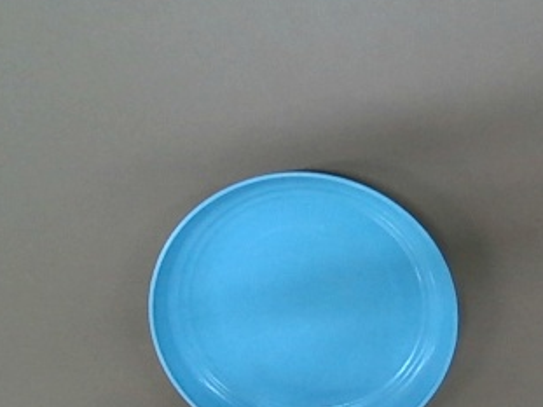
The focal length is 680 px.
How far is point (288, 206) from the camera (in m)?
0.425
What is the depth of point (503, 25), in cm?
39.3
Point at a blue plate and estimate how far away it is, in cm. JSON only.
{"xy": [306, 318], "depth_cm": 45.1}
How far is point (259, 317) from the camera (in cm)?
45.1
